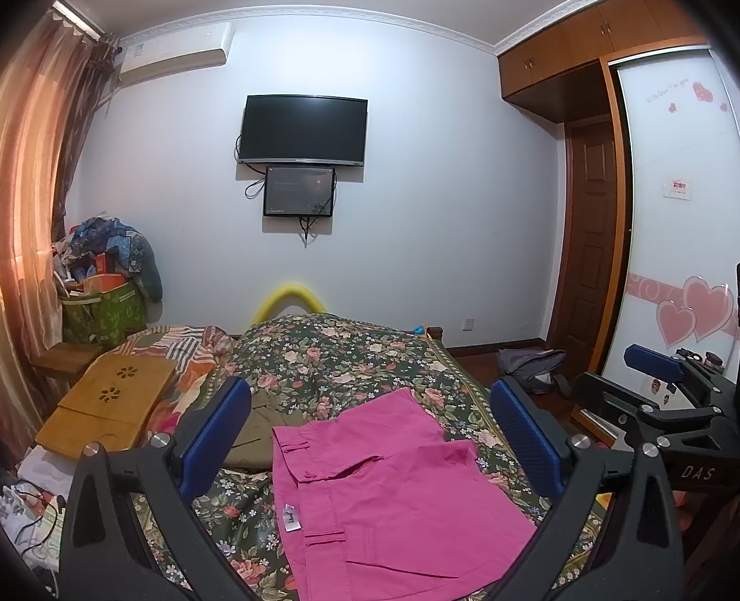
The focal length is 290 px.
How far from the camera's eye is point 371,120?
1554mm

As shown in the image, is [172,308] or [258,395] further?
[172,308]

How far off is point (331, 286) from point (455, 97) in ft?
5.288

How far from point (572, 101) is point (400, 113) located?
131.0 centimetres

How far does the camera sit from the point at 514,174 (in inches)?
73.75

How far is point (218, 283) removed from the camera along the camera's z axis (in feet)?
5.259

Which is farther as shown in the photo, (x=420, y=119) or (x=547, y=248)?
(x=547, y=248)

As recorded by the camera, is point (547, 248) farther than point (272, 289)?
Yes

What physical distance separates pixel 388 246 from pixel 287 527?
1.676m

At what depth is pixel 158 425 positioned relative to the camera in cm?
55.3

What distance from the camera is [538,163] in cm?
189.9

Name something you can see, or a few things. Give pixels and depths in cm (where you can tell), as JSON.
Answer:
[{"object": "wooden lap tray", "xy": [111, 403]}, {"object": "flowered bedspread", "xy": [351, 356], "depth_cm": 84.1}]

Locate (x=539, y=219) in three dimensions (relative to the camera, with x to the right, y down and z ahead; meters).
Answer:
(1.410, -0.668, 2.032)

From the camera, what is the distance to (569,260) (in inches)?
77.97

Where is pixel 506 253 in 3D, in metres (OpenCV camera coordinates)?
(1.047, -0.357, 2.030)

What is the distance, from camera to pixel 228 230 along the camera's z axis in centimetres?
154.1

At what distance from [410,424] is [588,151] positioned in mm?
2457

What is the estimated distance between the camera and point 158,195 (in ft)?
4.451
